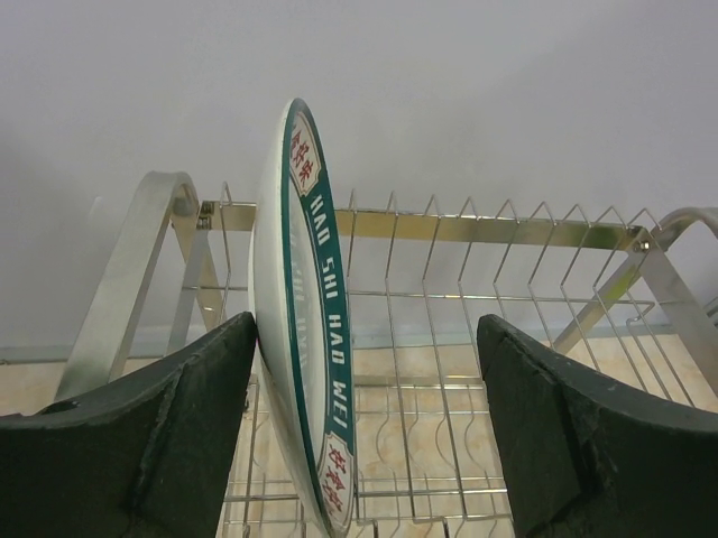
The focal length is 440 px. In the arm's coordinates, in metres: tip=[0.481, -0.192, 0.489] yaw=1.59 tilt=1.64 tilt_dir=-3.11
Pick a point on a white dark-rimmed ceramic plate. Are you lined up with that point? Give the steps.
White dark-rimmed ceramic plate: pixel (310, 364)
Where the gripper would land if lowered vertically: (337, 460)
Offset right in the picture ≈ -0.020 m
Offset up in the picture ≈ 0.044 m
Picture right, in the arm's axes = (cos(yaw), sin(yaw)) = (cos(1.59), sin(1.59)) = (-0.019, 1.000)
Picture up, in the arm's axes = (-sin(yaw), cos(yaw)) = (-1.000, -0.019)
Move = offset right × picture right + offset up × picture up = -0.020 × (-0.019, 1.000) + 0.044 × (-1.000, -0.019) = (-0.044, -0.021) m
New position = tip + move = (0.481, -0.192) + (-0.044, -0.021) = (0.437, -0.213) m
Length of the move = √((-0.044)² + (-0.021)²) = 0.049 m
Lined up (within 0.02 m)? 0.049 ≥ 0.02, so no
